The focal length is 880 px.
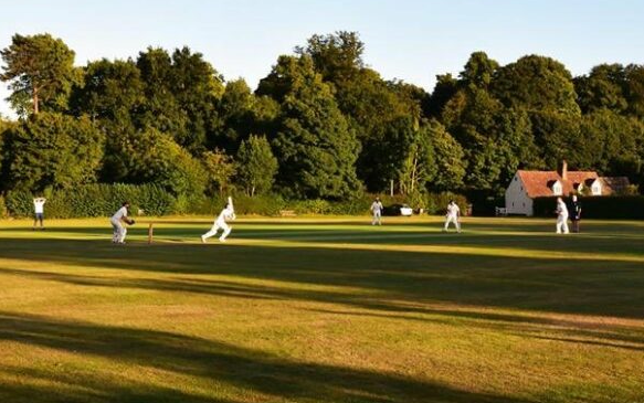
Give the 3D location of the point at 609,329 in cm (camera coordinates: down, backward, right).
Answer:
(183, -1254, 410)

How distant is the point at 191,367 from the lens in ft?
31.8

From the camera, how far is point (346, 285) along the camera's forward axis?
61.2ft

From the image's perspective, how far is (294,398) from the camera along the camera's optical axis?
8235 millimetres

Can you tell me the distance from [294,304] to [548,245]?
2120 cm

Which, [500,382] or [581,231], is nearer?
[500,382]

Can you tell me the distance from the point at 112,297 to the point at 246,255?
11.6 metres

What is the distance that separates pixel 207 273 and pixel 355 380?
12737 mm

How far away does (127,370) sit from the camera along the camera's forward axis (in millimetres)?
9462

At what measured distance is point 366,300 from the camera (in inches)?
627

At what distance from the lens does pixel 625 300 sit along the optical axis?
52.7 feet

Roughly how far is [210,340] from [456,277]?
1019 cm

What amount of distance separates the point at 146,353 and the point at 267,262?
14606 mm

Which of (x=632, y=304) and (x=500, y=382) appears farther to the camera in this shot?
(x=632, y=304)

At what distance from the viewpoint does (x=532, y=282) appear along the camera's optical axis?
1957cm

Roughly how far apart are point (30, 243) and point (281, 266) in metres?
15.5

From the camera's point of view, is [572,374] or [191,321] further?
[191,321]

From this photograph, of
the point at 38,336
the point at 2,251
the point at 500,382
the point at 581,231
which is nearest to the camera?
the point at 500,382

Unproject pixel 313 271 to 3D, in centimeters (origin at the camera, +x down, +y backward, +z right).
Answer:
(175, -2217, -22)

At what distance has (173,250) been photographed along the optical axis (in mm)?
30653

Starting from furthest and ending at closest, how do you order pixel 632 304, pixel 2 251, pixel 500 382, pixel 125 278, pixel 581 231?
pixel 581 231
pixel 2 251
pixel 125 278
pixel 632 304
pixel 500 382

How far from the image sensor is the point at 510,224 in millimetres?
61975

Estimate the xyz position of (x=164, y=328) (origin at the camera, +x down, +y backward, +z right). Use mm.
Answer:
(1798, -12504, -2235)
